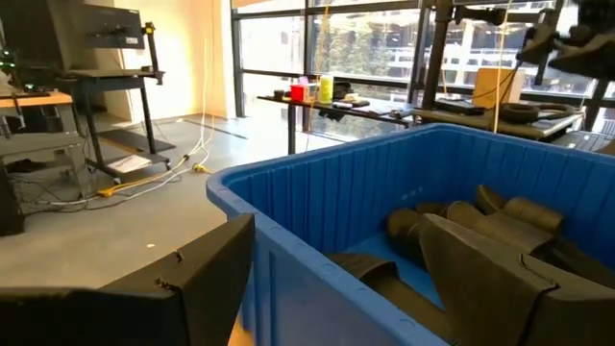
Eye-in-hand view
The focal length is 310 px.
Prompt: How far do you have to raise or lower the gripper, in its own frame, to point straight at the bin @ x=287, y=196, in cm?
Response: Down 11.9 centimetres

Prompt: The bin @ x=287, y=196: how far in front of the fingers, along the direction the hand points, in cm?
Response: About 30.2 centimetres

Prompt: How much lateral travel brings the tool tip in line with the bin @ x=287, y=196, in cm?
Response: Left 4.3 centimetres

